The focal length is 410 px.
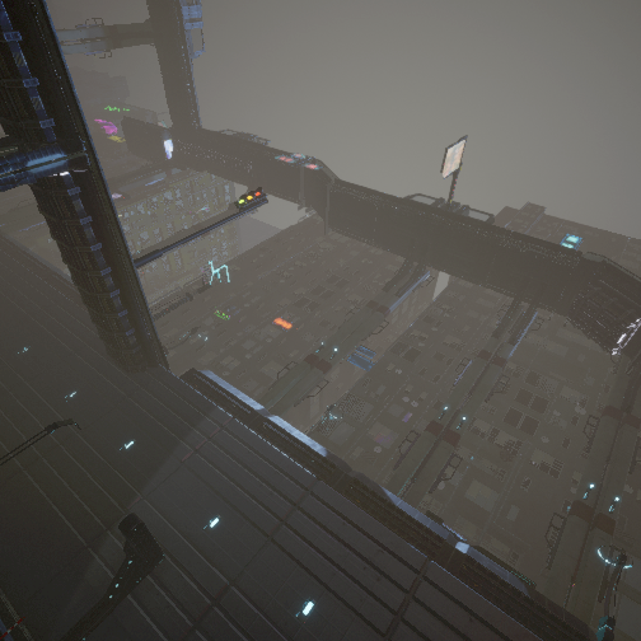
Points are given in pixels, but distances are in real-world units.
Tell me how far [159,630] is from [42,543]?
6.85 metres

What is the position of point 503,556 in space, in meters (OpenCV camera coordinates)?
(13.02, 16.90, 28.29)

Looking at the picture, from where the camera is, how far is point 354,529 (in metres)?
17.7

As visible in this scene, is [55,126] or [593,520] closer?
[55,126]

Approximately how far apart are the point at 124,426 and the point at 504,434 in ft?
99.6

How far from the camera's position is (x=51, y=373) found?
24.9 meters

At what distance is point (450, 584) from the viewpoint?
1611cm

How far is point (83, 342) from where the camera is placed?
26.8 m

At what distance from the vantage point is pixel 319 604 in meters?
15.6

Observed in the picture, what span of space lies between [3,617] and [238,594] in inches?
323

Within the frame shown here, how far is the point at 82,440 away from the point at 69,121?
15183 millimetres

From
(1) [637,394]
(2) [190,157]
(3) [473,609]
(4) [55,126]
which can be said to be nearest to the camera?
(3) [473,609]

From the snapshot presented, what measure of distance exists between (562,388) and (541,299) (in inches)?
420

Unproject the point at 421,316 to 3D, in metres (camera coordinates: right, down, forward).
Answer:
(11.09, -0.36, 45.29)

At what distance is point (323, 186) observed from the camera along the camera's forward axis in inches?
1784

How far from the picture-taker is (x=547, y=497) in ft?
101

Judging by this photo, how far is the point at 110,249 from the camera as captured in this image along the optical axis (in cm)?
1983

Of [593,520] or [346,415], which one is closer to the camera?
[593,520]

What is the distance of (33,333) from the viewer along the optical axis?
27407 millimetres

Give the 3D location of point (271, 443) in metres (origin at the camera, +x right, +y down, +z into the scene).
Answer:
(-2.69, 6.74, 21.72)

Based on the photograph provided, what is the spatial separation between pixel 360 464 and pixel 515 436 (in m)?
13.9

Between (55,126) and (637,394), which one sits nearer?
(55,126)

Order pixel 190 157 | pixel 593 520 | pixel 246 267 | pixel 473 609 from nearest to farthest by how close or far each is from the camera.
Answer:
pixel 473 609
pixel 593 520
pixel 246 267
pixel 190 157
